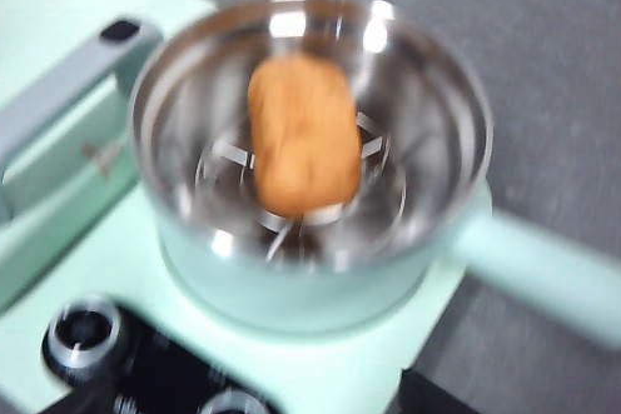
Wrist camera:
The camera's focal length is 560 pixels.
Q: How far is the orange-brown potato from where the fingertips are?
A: 16.0 centimetres
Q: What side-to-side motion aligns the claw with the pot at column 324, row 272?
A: Right: 2.6 centimetres
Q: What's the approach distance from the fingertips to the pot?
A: 9.5 centimetres
